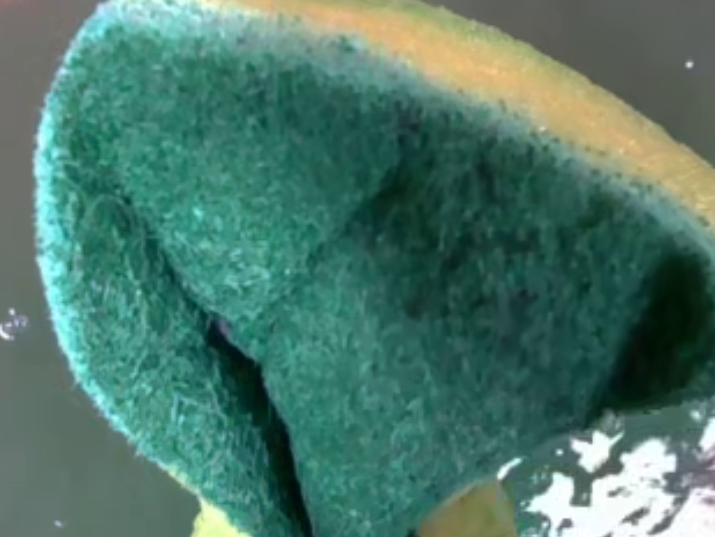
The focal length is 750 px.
### distance from camera to point <12, 84>? I need it in m. Number only.
0.167

### Ranking point <605, 19> and the folded green-and-yellow sponge @ <394, 311> by distance from the camera, which comes out farther?
point <605, 19>

### Need depth of point <487, 218> from the camera. I need it in m. Number only.
0.066

### Find the depth of point <244, 440>. I need it in m. Number only.
0.074

### Please tell me the depth of point <378, 515> as seen from the camera. I need it in m. Number only.
0.073

### How much distance separates the camera from point <315, 357>? I need it in m. Number only.
0.072

### Point <373, 396> — depth? I need it in m. Number only.
0.071

